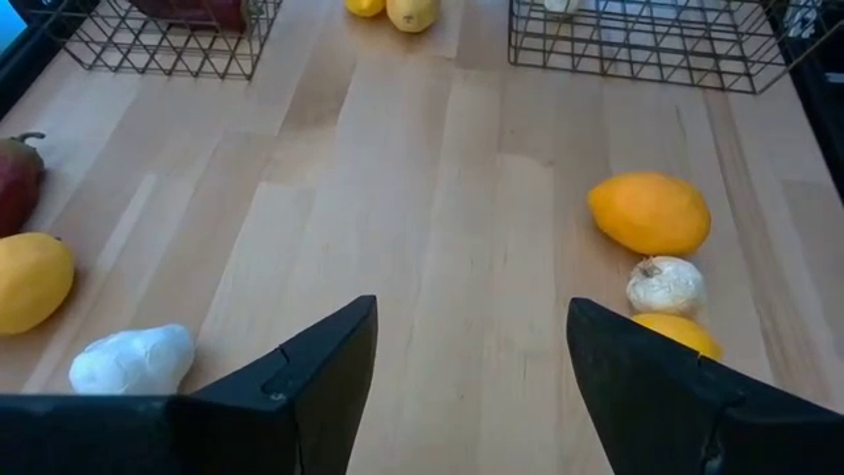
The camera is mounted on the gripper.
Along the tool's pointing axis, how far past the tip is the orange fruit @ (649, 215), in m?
0.17m forward.

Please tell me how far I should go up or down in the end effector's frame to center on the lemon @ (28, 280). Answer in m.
The gripper should go 0.05m down.

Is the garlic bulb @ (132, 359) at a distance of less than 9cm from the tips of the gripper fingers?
No

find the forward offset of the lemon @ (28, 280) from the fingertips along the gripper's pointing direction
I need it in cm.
Looks like 14cm.

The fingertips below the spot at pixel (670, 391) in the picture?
No.

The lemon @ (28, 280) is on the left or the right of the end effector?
Looks like left.

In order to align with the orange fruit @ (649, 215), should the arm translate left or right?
Easy: right.

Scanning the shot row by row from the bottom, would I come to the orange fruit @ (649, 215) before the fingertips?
No.

